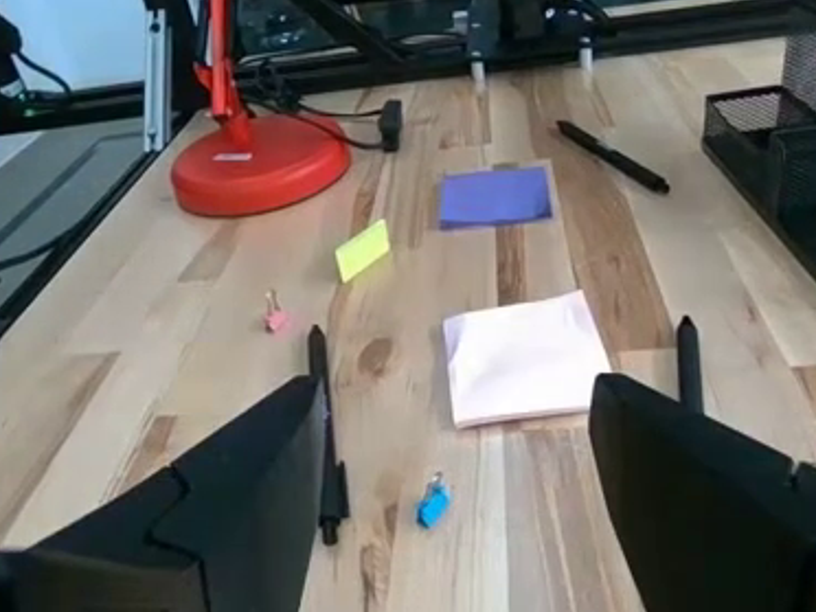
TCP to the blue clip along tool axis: 14.5 cm.
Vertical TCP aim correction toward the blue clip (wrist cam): Down.
